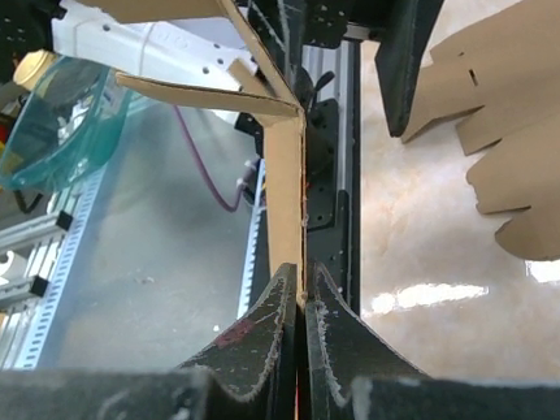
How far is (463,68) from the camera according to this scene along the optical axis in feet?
1.886

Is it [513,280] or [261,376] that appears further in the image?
[513,280]

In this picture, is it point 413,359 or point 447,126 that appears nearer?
point 413,359

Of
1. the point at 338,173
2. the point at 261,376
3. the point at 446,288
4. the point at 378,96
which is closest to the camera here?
the point at 261,376

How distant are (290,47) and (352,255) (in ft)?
1.062

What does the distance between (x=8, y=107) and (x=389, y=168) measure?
318.2cm

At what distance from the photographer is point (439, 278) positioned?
47.2cm

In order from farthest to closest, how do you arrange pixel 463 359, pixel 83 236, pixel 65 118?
pixel 65 118 → pixel 83 236 → pixel 463 359

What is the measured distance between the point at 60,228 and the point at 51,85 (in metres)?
0.434

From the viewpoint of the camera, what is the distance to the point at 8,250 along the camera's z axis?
0.915 m

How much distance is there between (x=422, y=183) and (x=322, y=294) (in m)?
0.450

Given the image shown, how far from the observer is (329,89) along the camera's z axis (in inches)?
27.51

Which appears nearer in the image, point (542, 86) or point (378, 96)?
point (542, 86)

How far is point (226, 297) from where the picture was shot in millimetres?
603

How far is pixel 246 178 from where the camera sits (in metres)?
0.689

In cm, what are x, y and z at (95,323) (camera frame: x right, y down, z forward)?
(-24.8, 15.3, 70.6)

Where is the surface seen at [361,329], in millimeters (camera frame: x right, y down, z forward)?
(15, 22, 94)

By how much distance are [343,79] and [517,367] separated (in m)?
0.439

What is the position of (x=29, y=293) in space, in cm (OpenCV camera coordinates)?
(-37.7, 12.5, 79.3)

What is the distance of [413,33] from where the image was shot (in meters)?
0.264

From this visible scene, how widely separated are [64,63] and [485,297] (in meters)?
1.004

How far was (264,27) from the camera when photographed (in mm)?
293

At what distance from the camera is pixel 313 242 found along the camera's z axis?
0.576 m
